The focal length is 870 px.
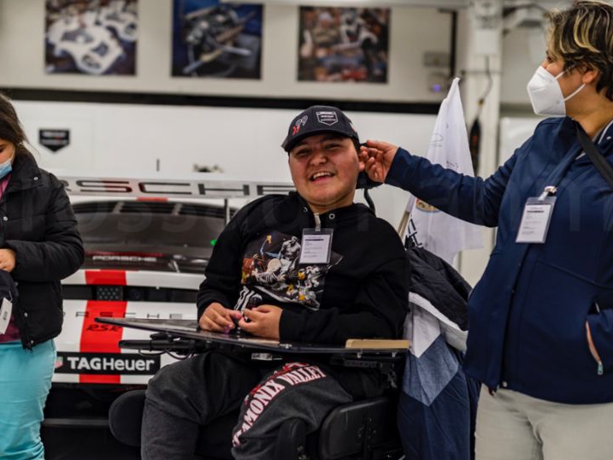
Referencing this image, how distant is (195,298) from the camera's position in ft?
11.3

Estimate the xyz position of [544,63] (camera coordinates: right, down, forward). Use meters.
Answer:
(0.52, -0.36, 1.91)

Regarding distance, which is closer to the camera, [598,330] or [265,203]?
[598,330]

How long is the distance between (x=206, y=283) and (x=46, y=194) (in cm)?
56

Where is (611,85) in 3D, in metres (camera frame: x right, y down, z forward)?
(0.63, -0.30, 1.81)

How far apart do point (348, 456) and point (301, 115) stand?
0.96 m

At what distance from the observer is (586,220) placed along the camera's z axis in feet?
5.78

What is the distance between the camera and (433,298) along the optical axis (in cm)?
251

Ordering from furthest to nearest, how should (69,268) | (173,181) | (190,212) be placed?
(190,212) > (173,181) > (69,268)

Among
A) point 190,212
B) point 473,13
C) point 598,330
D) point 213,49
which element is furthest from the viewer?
point 213,49

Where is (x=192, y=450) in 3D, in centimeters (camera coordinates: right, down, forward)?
(-30, 58, 230)

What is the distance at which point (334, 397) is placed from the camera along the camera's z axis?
222cm

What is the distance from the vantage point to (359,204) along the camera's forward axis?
2.55 m

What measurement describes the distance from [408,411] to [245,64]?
325 inches

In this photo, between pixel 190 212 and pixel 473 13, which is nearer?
pixel 190 212

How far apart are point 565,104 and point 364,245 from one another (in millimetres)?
767

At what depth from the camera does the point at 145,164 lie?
8885 mm

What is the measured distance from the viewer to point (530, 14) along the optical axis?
7.97m

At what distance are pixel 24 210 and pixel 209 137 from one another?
6270 millimetres

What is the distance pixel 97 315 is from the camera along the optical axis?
3.31 m

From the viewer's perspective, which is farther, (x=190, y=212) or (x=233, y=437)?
(x=190, y=212)

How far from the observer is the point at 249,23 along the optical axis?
10.1m

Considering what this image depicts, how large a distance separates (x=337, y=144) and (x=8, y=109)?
978mm
